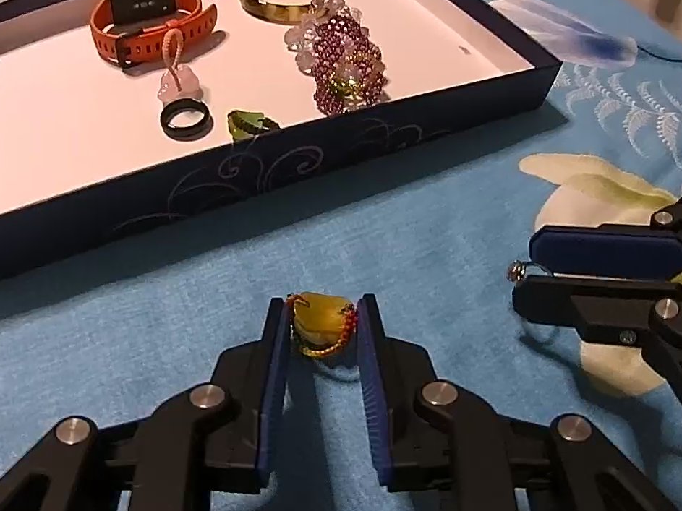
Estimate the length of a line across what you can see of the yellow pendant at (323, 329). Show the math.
Real size ≈ 1.9 cm
Opposite edges: (320, 293), (326, 358)
Size in pixels = √((326 - 320)² + (358 - 293)²) = 65 px
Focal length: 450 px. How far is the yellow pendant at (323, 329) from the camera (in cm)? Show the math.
Distance = focal length · real size / size in pixels = 450 · 1.9 / 65 = 13.2 cm
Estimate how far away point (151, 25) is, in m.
0.242
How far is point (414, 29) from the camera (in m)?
0.268
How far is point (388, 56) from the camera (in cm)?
24.2
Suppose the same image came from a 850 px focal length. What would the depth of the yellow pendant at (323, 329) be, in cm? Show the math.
Distance = focal length · real size / size in pixels = 850 · 1.9 / 65 = 24.8 cm
